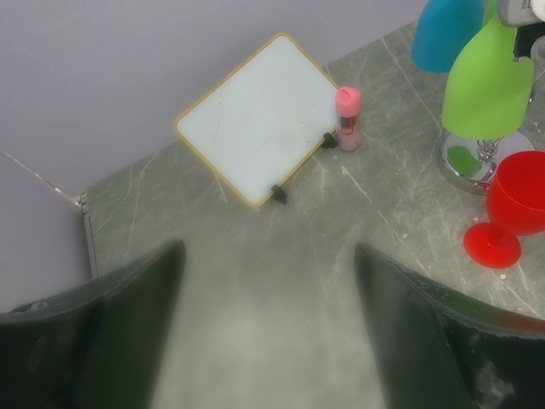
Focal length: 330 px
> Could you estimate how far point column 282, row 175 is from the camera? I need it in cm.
61.0 cm
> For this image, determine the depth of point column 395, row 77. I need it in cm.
71.3 cm
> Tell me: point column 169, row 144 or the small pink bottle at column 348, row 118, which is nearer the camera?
the small pink bottle at column 348, row 118
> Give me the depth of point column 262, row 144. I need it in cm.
60.9 cm
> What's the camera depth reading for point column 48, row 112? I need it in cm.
60.0 cm
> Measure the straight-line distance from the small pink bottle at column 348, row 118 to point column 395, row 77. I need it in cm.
24.0 cm
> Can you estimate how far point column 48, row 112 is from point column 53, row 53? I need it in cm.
11.4 cm
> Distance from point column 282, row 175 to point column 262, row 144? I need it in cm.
6.6 cm
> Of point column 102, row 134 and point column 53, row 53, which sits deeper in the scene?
point column 102, row 134
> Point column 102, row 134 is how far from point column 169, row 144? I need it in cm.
14.1 cm
